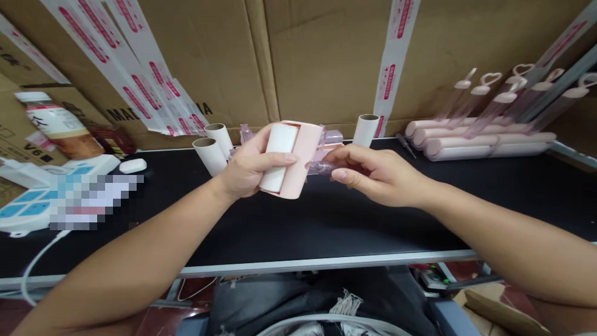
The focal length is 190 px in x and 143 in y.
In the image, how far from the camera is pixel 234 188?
0.216m

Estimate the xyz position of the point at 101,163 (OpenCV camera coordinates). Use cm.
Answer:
(-43.7, -1.2, 42.0)

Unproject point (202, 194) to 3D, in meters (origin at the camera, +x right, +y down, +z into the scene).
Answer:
(-0.114, 0.043, 0.222)

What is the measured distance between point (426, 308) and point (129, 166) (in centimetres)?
75.3

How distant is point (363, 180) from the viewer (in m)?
0.214

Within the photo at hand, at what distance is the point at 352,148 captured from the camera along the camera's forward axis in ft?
0.717

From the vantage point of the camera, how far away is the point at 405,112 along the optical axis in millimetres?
492

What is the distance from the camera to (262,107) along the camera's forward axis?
0.452 m

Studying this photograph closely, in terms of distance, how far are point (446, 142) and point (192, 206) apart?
1.574 feet

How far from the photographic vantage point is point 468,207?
21.1 centimetres

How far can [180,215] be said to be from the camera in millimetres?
212

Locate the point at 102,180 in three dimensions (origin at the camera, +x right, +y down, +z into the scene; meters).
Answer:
(-0.370, 0.032, 0.352)

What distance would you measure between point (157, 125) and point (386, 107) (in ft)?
1.776

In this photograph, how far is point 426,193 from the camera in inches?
8.26

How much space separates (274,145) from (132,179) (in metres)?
0.347

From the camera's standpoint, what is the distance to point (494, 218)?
0.209 m

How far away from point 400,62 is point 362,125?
0.163 meters
